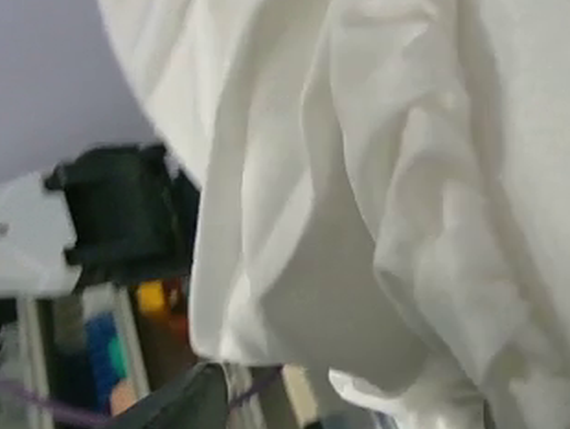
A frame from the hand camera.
nearest to cam (pixel (177, 389)|pixel (46, 81)):
Pixel (177, 389).
pixel (171, 203) camera depth:
19.2 inches.
pixel (37, 83) minus pixel (182, 240) depth:
10.7 inches.
pixel (37, 83) to pixel (46, 81) straight line:
0.3 inches.
pixel (136, 234) camera range:
18.4 inches.
distance from camera to pixel (501, 365):
3.5 inches.
Distance (pixel (501, 365), pixel (177, 389)):
2.3 inches.
